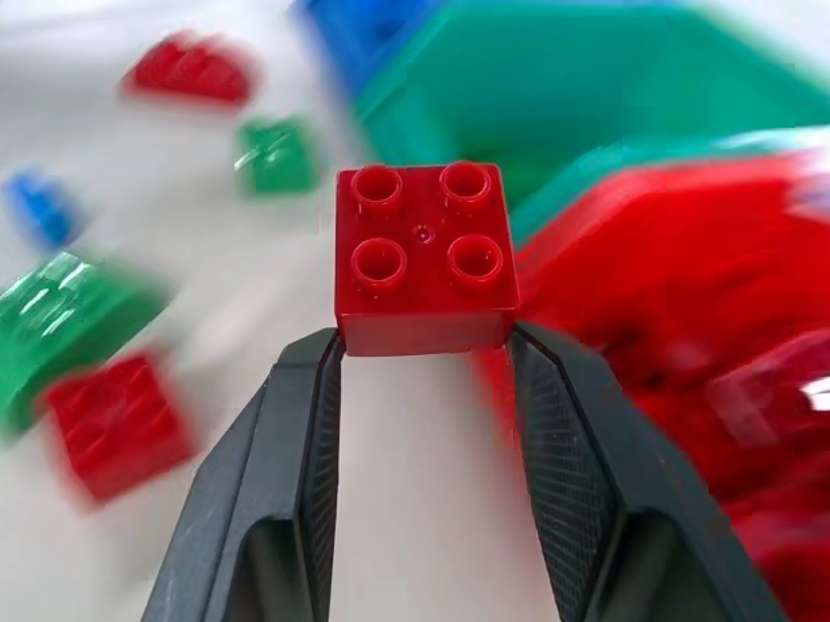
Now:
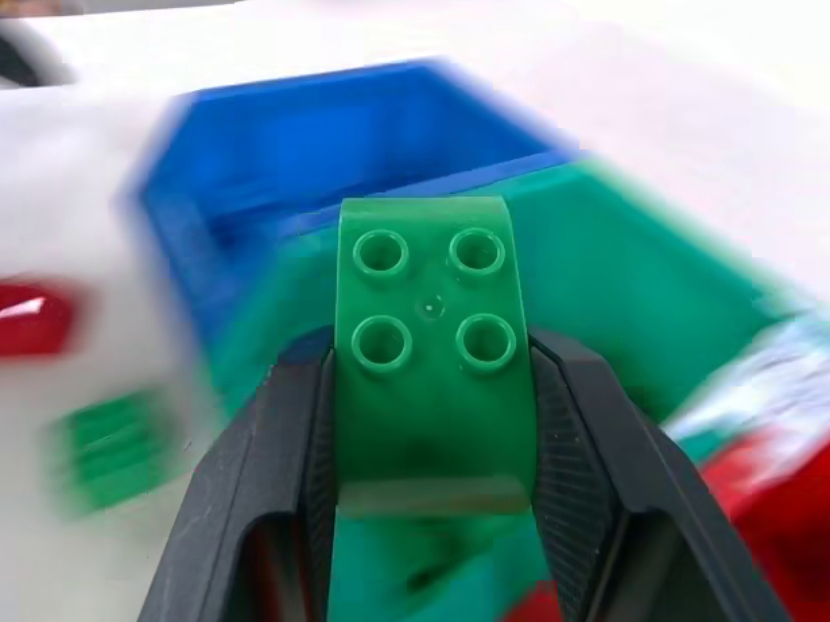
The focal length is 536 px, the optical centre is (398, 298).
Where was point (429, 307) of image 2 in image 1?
moved
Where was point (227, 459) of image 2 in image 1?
on the gripper
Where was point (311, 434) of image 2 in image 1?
on the gripper
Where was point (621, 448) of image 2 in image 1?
on the gripper
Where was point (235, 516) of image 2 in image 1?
on the gripper
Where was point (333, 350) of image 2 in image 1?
on the gripper
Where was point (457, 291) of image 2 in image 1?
moved
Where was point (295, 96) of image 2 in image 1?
out of view
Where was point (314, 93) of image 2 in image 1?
out of view
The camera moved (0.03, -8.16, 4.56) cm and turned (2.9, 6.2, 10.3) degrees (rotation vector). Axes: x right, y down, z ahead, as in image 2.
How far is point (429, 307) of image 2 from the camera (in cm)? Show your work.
Same point in image 1: it moved, so can't triangulate
Depth by eye ≈ 8.6 cm
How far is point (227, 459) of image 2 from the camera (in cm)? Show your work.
Same point in image 1: it moves with the camera, so can't triangulate
Depth by eye ≈ 6.4 cm
